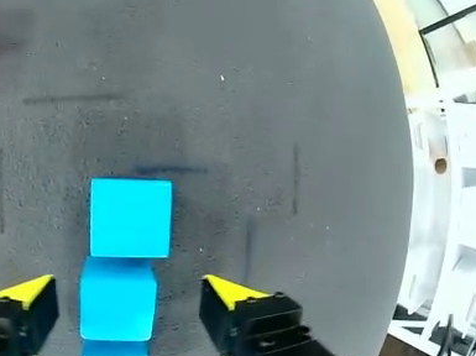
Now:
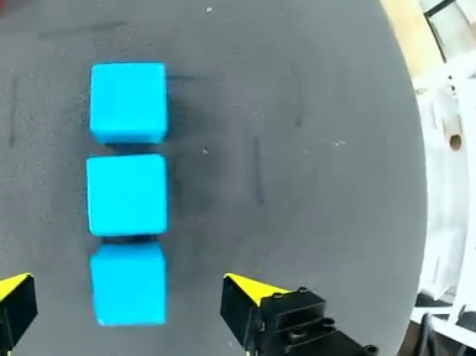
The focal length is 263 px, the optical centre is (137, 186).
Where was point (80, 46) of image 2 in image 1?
[72, 121]
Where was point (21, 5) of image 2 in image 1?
[3, 53]
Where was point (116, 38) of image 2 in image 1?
[113, 115]
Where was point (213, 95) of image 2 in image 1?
[212, 188]
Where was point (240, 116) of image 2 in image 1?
[236, 210]
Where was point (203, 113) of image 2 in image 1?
[200, 208]
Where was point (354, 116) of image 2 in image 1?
[346, 194]
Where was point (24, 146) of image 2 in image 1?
[14, 233]
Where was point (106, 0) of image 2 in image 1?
[103, 59]
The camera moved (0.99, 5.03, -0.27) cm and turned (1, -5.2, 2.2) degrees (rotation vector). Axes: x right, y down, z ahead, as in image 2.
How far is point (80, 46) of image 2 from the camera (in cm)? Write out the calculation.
Same point in image 1: (72, 121)
Lens distortion: too large to triangulate
Depth by eye ≈ 13.1 cm
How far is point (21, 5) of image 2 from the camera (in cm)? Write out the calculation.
Same point in image 1: (3, 53)
Lens distortion: too large to triangulate
Depth by eye ≈ 13.1 cm
